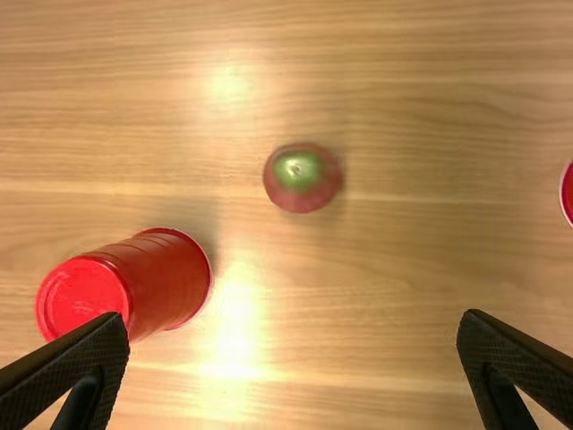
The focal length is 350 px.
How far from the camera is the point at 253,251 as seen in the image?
0.32m

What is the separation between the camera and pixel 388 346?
1.017 feet

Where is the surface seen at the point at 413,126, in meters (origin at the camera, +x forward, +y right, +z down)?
(0.312, 0.110, -0.077)

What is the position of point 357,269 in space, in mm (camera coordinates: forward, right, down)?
(313, 61, 50)

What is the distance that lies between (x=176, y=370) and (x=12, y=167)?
0.25 meters

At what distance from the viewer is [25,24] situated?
13.20 inches

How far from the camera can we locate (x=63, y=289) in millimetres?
213

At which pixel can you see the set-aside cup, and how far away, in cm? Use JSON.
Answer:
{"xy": [126, 283], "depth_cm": 21.3}

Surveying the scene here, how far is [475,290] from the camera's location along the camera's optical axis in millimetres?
306

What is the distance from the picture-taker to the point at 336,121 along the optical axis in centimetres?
31.6

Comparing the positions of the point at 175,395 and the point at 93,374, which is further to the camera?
the point at 175,395

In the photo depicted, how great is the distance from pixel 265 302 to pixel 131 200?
6.19 inches

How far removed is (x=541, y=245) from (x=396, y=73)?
198 millimetres

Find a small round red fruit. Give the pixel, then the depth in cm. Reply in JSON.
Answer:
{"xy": [303, 176], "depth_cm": 24.0}

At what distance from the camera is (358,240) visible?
31.3 centimetres

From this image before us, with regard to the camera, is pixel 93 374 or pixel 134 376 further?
pixel 134 376

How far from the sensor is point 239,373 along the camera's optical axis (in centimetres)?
31.8

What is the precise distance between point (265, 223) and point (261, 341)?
107 millimetres
